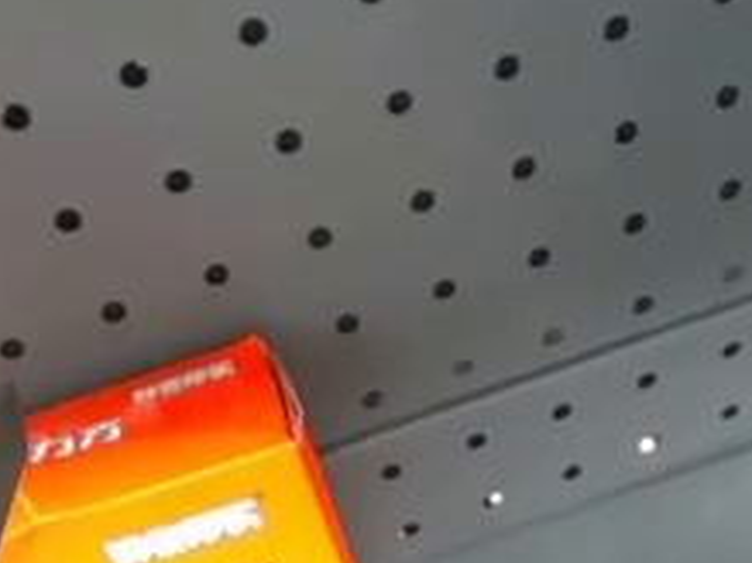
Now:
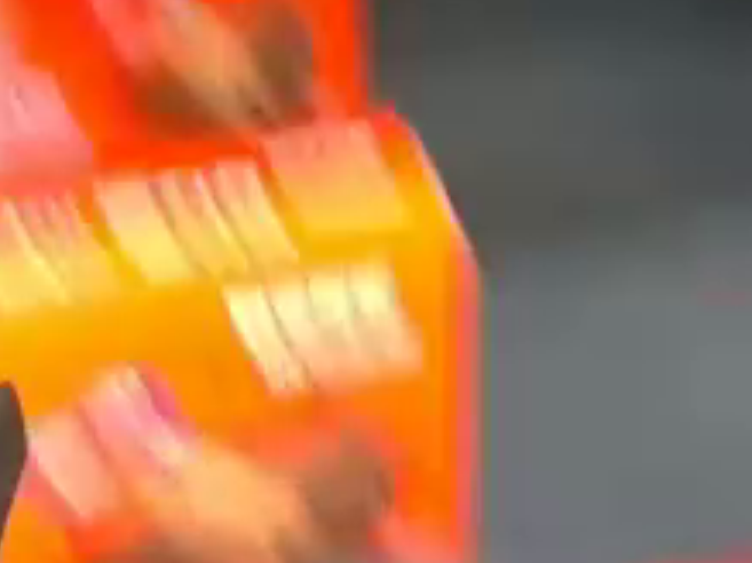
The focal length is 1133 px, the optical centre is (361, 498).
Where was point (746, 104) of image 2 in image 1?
out of view
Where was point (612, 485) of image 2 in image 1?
out of view
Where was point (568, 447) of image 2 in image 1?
out of view
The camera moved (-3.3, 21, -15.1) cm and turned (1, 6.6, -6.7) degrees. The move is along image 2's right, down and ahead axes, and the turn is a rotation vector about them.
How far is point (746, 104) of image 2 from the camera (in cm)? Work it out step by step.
In image 1: out of view, so can't triangulate
Depth ≈ 46.2 cm
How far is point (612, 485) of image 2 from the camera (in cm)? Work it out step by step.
In image 1: out of view, so can't triangulate
Depth ≈ 31.2 cm
